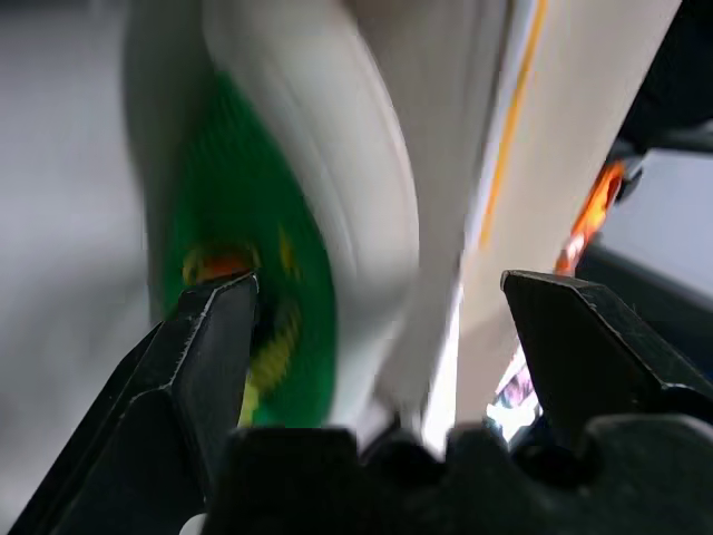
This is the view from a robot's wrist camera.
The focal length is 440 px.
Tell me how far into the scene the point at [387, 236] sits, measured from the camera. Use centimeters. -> 9.0
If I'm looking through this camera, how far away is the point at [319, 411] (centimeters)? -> 11.2
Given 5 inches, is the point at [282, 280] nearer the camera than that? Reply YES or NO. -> YES.
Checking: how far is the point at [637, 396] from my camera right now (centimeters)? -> 6.1
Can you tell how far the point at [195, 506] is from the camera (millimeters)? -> 68
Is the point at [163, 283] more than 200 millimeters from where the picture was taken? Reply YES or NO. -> NO.
